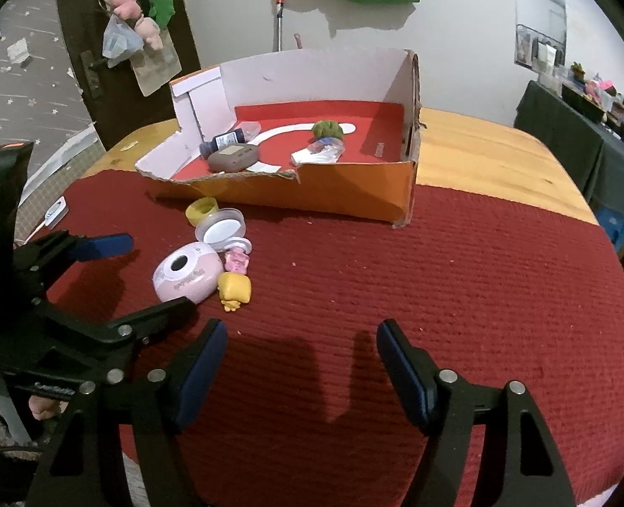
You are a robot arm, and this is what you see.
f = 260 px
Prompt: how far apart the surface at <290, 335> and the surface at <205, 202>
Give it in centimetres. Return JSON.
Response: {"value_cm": 15}

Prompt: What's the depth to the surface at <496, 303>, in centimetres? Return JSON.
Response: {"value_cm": 14}

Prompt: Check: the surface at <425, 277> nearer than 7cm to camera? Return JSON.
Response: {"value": false}

